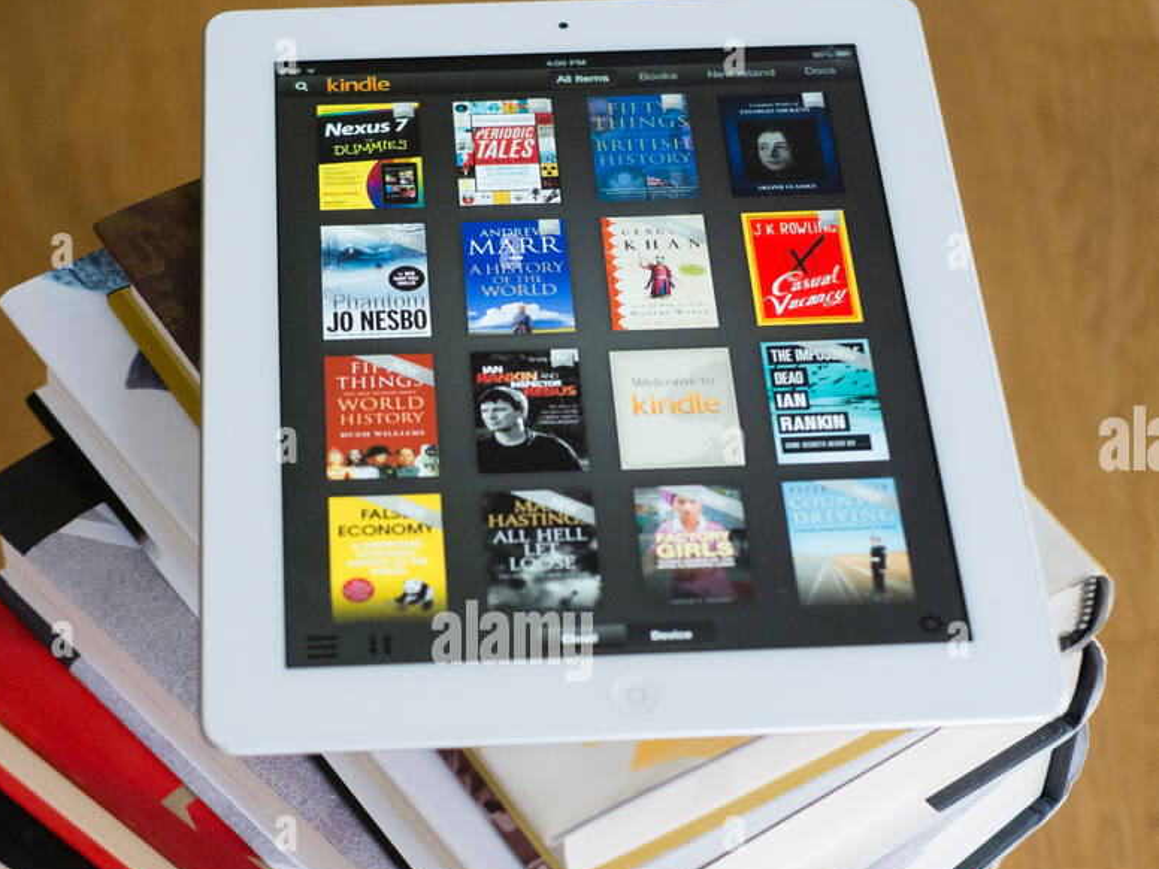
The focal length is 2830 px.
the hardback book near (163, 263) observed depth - 69 cm
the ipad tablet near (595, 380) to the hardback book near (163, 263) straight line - 12 cm
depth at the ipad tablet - 63 cm
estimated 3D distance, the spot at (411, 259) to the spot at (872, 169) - 11 cm
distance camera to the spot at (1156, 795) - 106 cm
